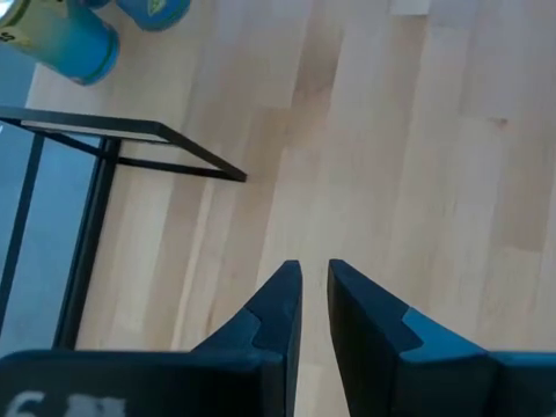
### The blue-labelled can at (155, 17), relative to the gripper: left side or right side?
left

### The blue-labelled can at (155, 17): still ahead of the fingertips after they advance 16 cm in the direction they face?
yes

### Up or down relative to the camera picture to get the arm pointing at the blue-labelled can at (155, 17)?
up

